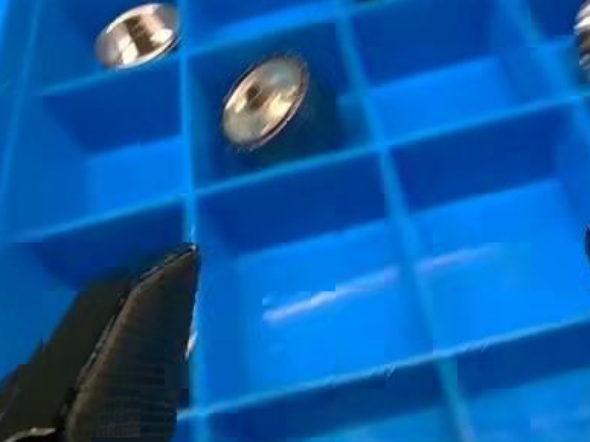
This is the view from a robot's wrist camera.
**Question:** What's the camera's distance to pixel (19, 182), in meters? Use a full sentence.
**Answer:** Pixel (19, 182) lies at roughly 0.167 meters from the camera.

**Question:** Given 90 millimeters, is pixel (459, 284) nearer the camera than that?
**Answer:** nope

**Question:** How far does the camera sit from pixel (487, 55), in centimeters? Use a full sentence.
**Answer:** Looking through the camera, pixel (487, 55) is about 20.2 centimeters away.

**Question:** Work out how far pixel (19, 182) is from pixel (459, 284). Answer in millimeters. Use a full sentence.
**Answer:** The Euclidean distance from pixel (19, 182) to pixel (459, 284) measures 124 millimeters.

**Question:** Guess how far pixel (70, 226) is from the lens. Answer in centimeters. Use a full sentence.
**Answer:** Looking through the camera, pixel (70, 226) is about 16.0 centimeters away.

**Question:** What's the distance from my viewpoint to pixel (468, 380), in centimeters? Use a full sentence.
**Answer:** Pixel (468, 380) lies at roughly 13.7 centimeters from the camera.

